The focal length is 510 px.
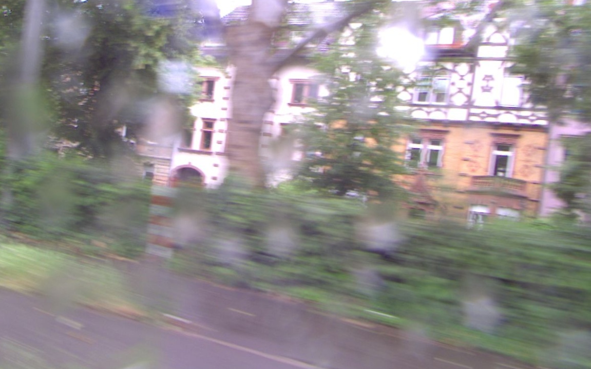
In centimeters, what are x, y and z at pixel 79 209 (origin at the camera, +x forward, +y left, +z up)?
(868, 386, -42)

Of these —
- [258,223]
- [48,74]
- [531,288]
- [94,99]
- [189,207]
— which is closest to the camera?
[531,288]

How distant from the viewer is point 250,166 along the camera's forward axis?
7527 mm

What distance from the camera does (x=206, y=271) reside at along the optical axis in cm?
712

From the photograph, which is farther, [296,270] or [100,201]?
[100,201]

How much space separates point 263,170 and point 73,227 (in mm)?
3710

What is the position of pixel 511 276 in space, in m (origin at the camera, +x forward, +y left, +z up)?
(5.73, -2.30, -0.96)

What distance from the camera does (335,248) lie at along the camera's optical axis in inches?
261

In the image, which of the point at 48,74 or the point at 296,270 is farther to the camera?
the point at 48,74

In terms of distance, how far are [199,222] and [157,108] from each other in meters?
16.4

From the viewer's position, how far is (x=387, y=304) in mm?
6178

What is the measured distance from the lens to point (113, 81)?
20653mm

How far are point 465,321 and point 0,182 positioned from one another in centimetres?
856

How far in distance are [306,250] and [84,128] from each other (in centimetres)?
1816

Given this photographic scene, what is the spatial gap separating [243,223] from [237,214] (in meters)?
0.17

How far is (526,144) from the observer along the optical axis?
94.2 ft

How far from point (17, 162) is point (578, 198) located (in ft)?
58.3

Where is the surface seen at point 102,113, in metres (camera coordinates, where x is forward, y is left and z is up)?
(21.14, 8.32, 2.95)

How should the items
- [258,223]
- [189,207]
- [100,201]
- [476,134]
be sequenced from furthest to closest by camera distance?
[476,134] → [100,201] → [189,207] → [258,223]

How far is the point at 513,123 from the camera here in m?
28.8

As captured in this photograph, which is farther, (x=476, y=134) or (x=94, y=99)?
(x=476, y=134)

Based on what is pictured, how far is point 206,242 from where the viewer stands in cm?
734

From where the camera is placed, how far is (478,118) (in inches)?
1158
